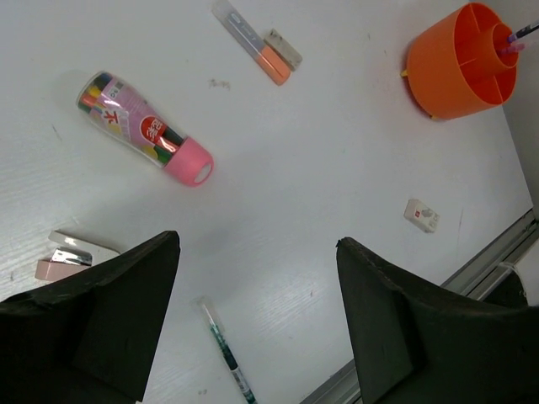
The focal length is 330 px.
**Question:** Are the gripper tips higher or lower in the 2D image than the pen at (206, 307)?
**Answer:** higher

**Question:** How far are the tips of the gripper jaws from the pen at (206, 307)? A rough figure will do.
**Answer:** 233 mm

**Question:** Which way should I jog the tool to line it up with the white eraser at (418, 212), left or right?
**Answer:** right

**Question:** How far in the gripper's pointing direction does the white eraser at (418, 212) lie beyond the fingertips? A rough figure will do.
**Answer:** 223 mm

